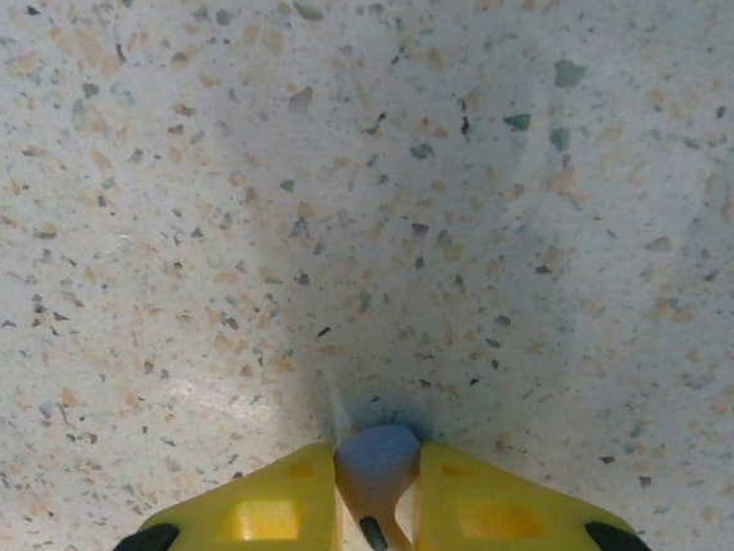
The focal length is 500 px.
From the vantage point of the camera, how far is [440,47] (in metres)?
0.070

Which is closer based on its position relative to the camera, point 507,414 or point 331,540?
point 331,540

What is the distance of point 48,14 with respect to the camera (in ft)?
0.245

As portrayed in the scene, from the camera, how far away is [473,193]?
76mm

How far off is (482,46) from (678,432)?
7.3 cm

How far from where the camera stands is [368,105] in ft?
0.242

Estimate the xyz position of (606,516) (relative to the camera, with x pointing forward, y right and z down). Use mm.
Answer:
(63, 31, 31)

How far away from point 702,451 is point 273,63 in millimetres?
97

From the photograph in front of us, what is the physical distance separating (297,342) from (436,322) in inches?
0.97

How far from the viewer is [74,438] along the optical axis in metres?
0.100

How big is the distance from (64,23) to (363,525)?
0.311ft

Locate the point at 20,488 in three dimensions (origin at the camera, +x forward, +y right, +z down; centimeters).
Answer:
(10.6, -7.5, 4.6)

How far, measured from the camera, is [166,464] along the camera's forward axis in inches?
3.93

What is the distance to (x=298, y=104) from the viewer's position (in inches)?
2.95

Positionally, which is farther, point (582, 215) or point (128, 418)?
point (128, 418)

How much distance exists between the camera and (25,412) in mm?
100

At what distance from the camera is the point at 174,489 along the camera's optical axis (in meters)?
0.102

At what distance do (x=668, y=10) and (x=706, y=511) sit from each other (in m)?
0.086

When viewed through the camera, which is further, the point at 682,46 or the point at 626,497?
the point at 626,497

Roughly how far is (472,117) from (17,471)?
0.116 metres

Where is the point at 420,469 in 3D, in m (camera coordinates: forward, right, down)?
(0.081, 0.009, 0.032)
